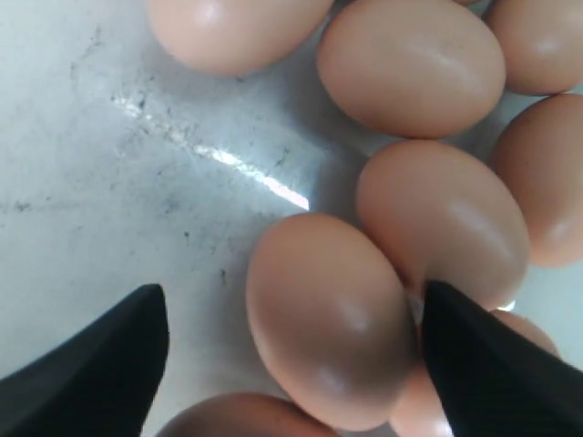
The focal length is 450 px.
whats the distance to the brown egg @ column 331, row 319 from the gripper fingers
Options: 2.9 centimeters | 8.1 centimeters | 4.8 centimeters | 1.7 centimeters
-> 1.7 centimeters
